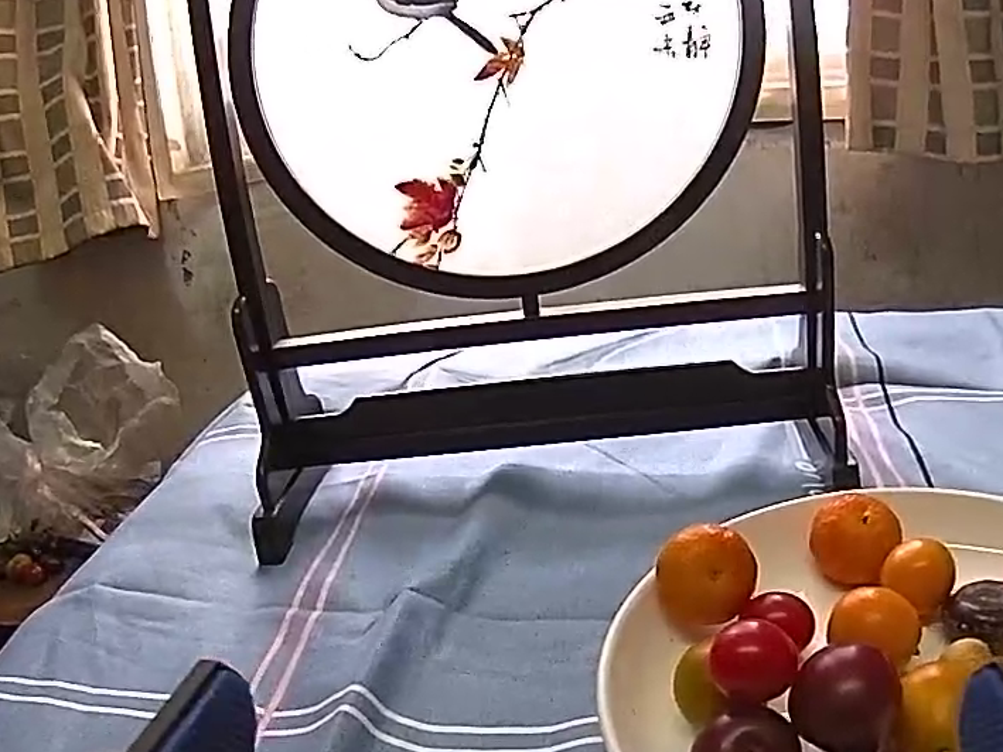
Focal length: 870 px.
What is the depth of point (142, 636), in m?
0.405
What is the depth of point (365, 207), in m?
0.468
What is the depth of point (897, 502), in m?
0.417
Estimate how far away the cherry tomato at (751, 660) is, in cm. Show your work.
Actual size ≈ 3.2 cm
Edge pixels: (721, 691), (783, 629)
Apparent size = √((783 − 721)² + (691 − 629)²) = 88 px
Distance from the camera = focal length × actual size ÷ apparent size = 870 × 3.2 ÷ 88 = 31.6 cm
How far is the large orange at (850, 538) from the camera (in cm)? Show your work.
Actual size ≈ 4.2 cm
Edge pixels: (828, 577), (874, 498)
Apparent size = √((874 − 828)² + (577 − 498)²) = 91 px
Distance from the camera = focal length × actual size ÷ apparent size = 870 × 4.2 ÷ 91 = 40.2 cm
